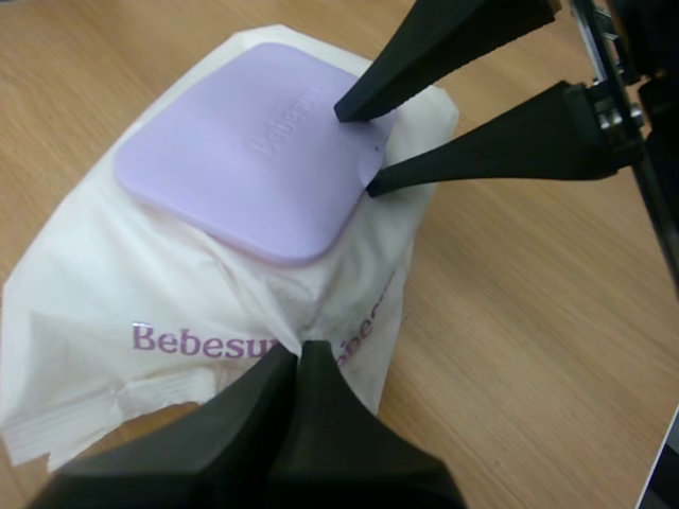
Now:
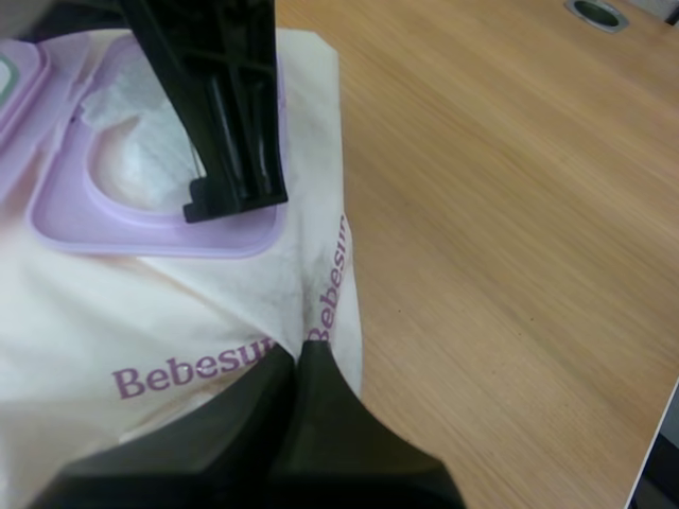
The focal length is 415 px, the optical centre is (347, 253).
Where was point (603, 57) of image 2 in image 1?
hidden
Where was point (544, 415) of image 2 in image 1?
[550, 424]
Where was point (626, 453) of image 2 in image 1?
[632, 463]
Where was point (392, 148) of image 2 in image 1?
hidden
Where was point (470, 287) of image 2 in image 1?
[476, 295]
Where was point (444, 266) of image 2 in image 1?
[450, 273]
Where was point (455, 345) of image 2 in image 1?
[461, 352]
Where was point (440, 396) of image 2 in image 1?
[446, 403]
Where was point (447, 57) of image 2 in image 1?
hidden
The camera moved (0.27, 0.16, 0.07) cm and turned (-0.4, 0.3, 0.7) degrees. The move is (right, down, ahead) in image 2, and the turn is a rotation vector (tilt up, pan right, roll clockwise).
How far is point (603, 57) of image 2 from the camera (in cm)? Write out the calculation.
Match in image 1: hidden, so can't triangulate
Estimated depth ≈ 40.6 cm
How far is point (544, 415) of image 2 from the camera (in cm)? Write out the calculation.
Match in image 1: (550, 424)
Lens distortion: small
Without the rotation = (550, 424) rotated by (0.4, -0.3, -0.7) degrees = (549, 418)
Parallax in x = 549 − 544 = 5 px, too small to triangulate
Estimated depth ≈ 18.6 cm
